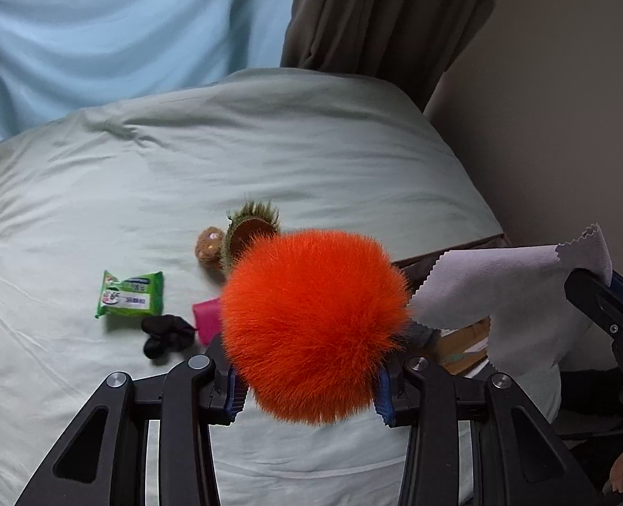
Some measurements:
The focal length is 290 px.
- Depth of the brown plush at (210, 248) from the viewer? No need to be exact. Write numbers in words. If it isn't there, say 'n/a'.
- three hundred eighty-nine millimetres
- How far from the camera would you say point (402, 466) is? No need to be exact. Write numbers in words.
- three hundred twenty-five millimetres
- Quick one: depth of the fluffy orange pompom? No need to be exact. Write numbers in words. If it isn't there, say 'n/a'.
- sixty-eight millimetres
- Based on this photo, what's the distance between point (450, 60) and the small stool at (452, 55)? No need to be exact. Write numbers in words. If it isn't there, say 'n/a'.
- n/a
- how far is point (90, 374) from point (292, 364) in real life
No need to be exact. Write numbers in words.
- four hundred twenty-six millimetres
- Find the pale green sheet and give the pixel. If it isn't there, say 'n/a'.
- (78, 185)
